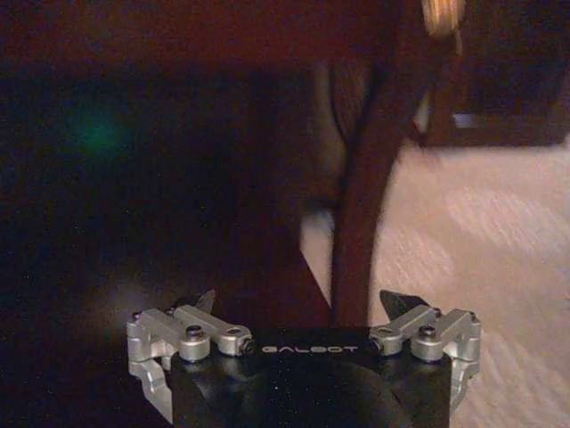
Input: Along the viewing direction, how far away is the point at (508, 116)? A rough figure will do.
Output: approx. 1.5 m
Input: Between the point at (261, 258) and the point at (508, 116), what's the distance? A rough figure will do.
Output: approx. 1.4 m
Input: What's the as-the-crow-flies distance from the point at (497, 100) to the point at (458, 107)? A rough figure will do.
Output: approx. 0.2 m
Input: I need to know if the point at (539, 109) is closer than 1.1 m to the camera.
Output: nope
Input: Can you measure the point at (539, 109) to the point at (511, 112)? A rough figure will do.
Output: approx. 0.1 m
